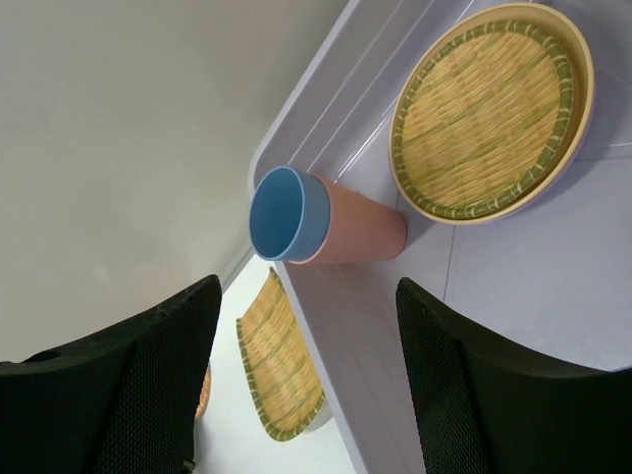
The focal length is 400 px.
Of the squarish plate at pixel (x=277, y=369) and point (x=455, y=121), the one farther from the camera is the squarish plate at pixel (x=277, y=369).
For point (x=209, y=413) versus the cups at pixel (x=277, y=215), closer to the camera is the cups at pixel (x=277, y=215).
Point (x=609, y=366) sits 29 cm from the camera.
